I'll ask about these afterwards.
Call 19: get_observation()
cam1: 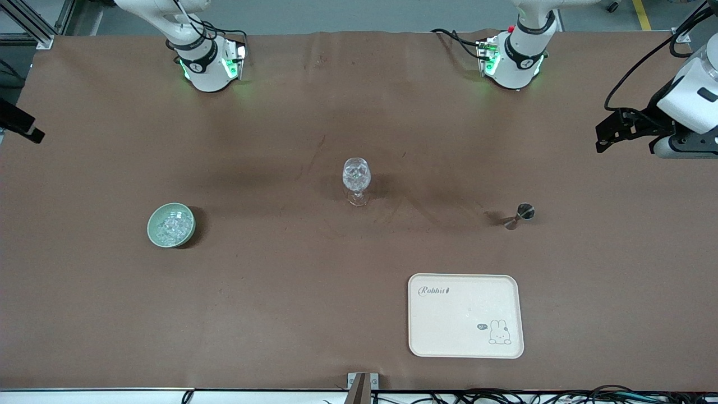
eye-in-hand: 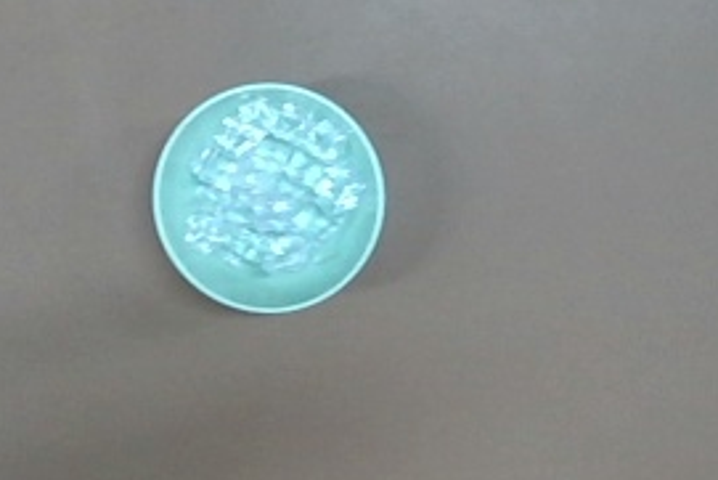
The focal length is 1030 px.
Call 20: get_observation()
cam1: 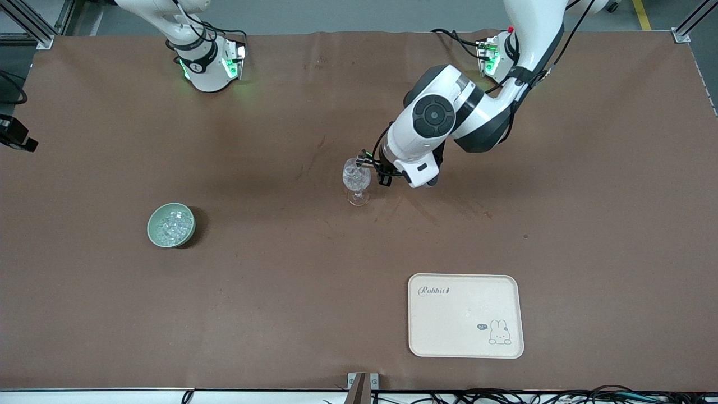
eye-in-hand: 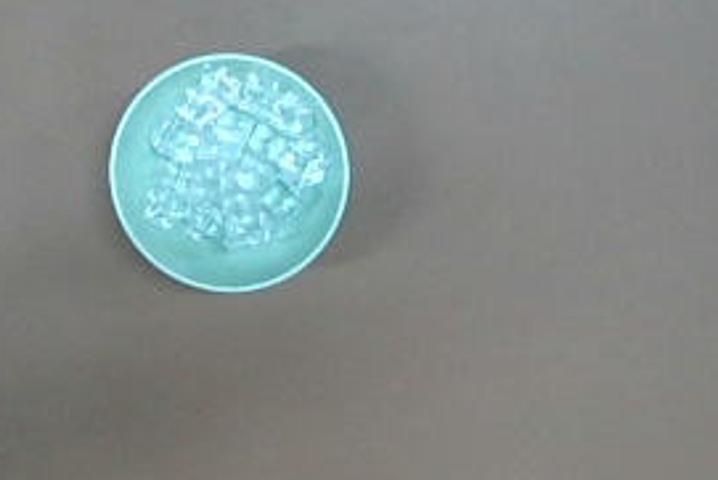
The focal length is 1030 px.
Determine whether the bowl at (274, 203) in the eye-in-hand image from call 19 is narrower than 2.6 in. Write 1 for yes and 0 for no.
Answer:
0
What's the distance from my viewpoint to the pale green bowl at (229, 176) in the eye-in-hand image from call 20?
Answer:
about 23.6 in
